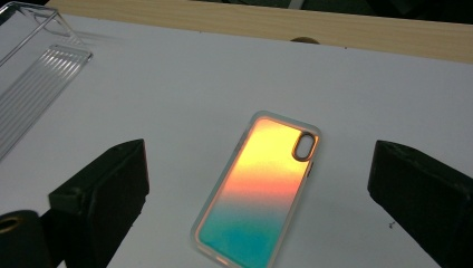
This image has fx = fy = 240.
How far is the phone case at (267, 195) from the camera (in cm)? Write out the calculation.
Actual span ≈ 7.3 cm
Opposite edges: (221, 176), (295, 206)
Apparent span = √((295 − 221)² + (206 − 176)²) = 80 px
Depth = focal length × actual span ÷ apparent span = 240 × 7.3 ÷ 80 = 21.9 cm
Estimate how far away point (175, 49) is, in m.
0.340
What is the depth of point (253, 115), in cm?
26.5
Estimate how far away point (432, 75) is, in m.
0.252
